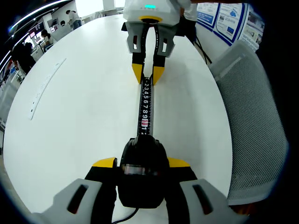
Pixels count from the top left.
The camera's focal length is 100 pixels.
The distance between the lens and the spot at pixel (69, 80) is 21.3 centimetres.
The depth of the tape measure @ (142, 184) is 6.1 centimetres.
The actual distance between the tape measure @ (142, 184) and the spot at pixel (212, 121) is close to 19.2 centimetres.
